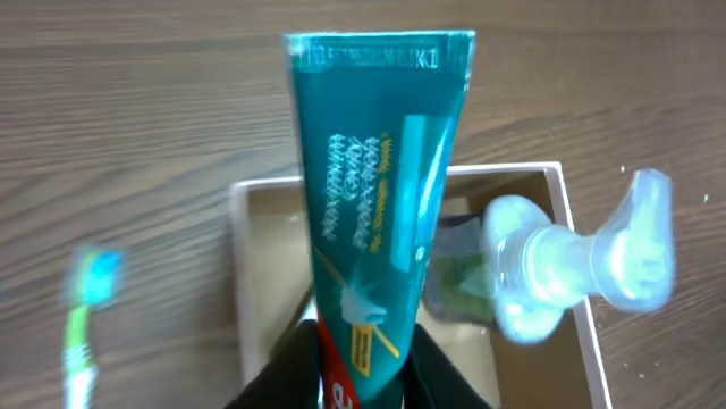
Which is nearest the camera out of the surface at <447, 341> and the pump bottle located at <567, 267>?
The pump bottle located at <567, 267>
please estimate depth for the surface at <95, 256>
23.7 centimeters
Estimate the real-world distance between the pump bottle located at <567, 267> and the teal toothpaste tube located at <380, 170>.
14.8 centimeters
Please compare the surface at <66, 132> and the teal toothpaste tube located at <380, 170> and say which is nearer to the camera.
The teal toothpaste tube located at <380, 170>
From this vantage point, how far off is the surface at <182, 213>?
25.5 centimeters
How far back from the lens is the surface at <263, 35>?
29.4 centimeters
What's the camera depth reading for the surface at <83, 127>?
24.7 centimeters
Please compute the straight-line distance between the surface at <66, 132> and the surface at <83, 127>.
1.0 centimeters
